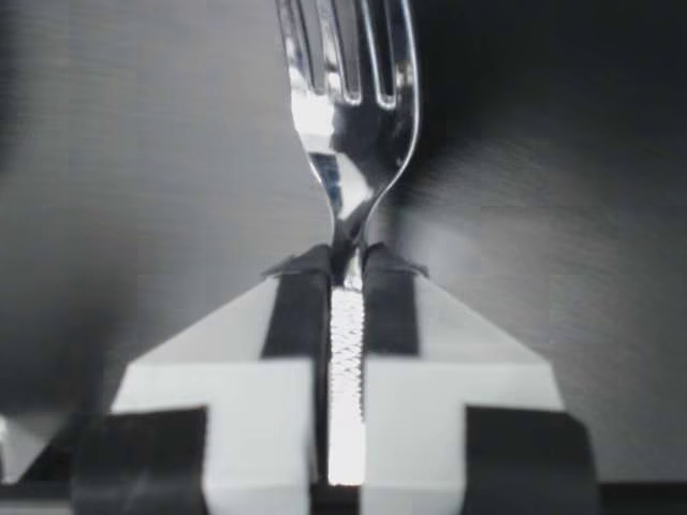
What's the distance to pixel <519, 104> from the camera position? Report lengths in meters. 0.148
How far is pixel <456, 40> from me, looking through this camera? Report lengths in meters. 0.145
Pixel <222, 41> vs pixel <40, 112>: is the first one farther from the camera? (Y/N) N.
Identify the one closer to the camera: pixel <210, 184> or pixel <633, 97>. pixel <633, 97>
